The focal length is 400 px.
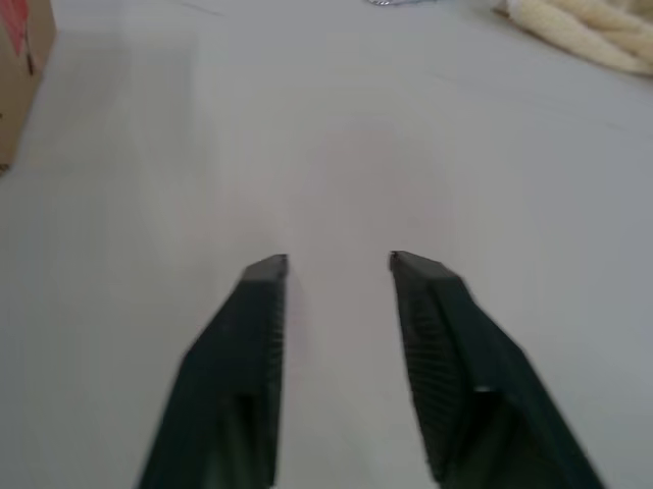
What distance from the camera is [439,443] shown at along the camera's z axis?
67mm

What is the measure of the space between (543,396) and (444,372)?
14 mm

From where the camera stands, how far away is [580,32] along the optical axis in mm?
352

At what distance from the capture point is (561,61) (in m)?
0.327

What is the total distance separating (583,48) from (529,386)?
0.408m

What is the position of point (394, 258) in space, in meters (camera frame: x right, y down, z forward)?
(0.017, 0.004, 0.096)

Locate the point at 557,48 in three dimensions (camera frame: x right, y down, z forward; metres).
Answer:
(0.207, -0.171, 0.351)

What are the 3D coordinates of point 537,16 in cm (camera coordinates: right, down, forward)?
(19.0, -19.9, 35.2)

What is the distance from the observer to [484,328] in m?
0.065

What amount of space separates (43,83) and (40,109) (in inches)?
0.76

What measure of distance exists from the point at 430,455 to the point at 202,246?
102 millimetres

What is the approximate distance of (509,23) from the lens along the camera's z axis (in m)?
0.361

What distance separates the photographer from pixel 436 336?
0.224ft

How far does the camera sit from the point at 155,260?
5.30 inches

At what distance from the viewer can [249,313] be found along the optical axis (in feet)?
0.231

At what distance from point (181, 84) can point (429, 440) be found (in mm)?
202

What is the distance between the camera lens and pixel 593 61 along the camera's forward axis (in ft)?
1.136

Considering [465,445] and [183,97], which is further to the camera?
[183,97]

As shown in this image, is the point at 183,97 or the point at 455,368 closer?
the point at 455,368
